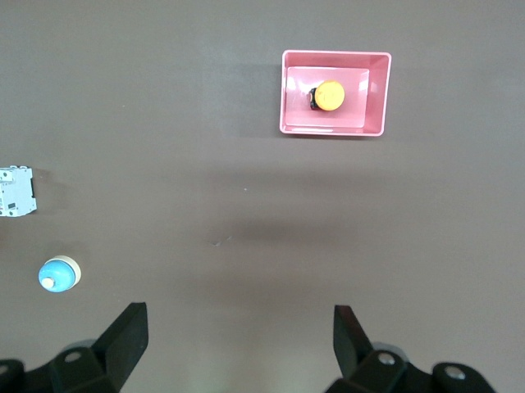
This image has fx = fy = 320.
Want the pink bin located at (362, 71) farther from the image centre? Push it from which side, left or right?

left

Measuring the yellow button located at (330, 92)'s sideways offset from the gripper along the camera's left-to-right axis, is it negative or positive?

positive

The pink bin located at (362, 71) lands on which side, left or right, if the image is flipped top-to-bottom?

right

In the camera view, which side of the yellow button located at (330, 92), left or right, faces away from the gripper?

right

